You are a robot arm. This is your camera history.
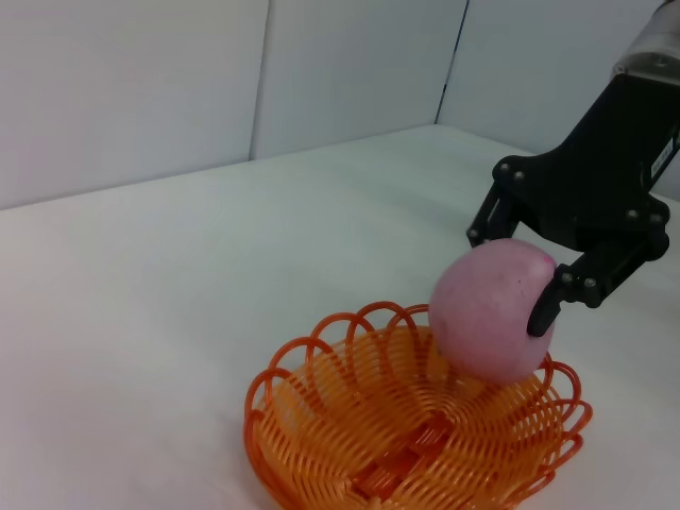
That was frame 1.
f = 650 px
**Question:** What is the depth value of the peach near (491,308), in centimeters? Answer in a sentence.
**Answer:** From the lens, the peach near (491,308) is about 27.6 centimetres away.

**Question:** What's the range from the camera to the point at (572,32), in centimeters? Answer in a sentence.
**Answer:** The point at (572,32) appears at a camera distance of 77.5 centimetres.

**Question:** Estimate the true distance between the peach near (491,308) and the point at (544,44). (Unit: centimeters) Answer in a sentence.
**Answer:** The Euclidean distance from the peach near (491,308) to the point at (544,44) measures 62.1 centimetres.

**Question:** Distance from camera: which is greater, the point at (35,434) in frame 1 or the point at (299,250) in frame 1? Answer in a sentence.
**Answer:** Comparing the point at (35,434) in frame 1 with the point at (299,250) in frame 1, the object at greater depth is the point at (299,250) in frame 1.

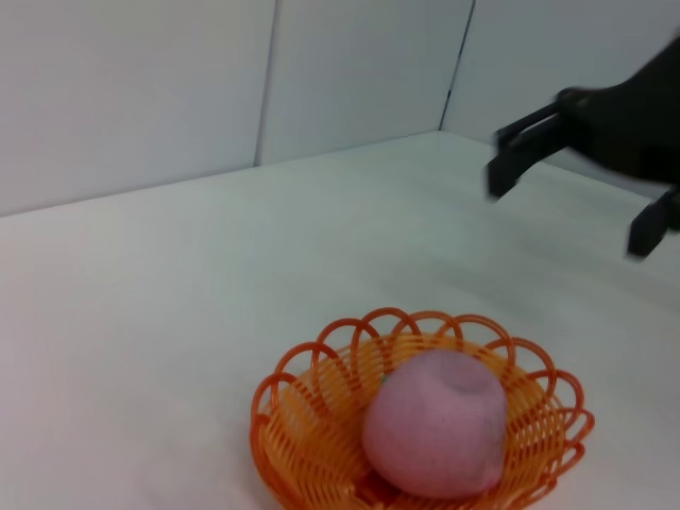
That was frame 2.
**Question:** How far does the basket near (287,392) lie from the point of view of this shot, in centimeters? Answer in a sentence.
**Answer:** In camera coordinates, the basket near (287,392) has a depth of 28.4 centimetres.

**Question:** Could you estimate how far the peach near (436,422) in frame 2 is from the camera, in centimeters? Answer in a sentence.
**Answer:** The distance between the camera and the peach near (436,422) in frame 2 comes out to 25.7 centimetres.

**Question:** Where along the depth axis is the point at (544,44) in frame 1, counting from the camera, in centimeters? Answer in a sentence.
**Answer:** Measured from the camera, the point at (544,44) in frame 1 is 79.5 centimetres away.

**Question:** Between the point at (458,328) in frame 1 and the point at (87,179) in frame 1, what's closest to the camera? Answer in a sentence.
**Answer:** From the camera's viewpoint, the closer of the point at (458,328) in frame 1 and the point at (87,179) in frame 1 is the point at (458,328) in frame 1.

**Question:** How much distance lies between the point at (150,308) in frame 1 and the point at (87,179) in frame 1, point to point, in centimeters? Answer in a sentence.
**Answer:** As the crow flies, the point at (150,308) in frame 1 to the point at (87,179) in frame 1 is 16.3 centimetres.

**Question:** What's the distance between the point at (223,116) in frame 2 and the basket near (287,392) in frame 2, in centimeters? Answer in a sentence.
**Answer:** The distance from the point at (223,116) in frame 2 to the basket near (287,392) in frame 2 is 33.7 centimetres.

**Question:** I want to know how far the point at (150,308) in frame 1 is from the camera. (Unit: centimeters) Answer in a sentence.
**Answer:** The range from the camera to the point at (150,308) in frame 1 is 36.6 centimetres.

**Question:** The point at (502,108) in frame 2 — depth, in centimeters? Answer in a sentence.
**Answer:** The point at (502,108) in frame 2 appears at a camera distance of 85.0 centimetres.

